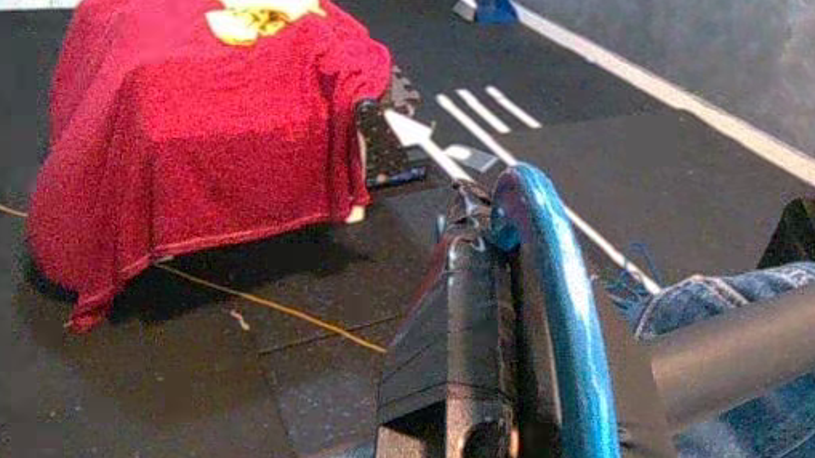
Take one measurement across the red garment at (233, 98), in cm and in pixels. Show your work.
Actual span ≈ 69.8 cm
Edge pixels: (35, 183), (372, 40)
Apparent span = √((372 − 35)² + (183 − 40)²) = 366 px
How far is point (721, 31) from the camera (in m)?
1.956
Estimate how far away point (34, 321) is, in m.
1.154
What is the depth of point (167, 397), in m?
1.062
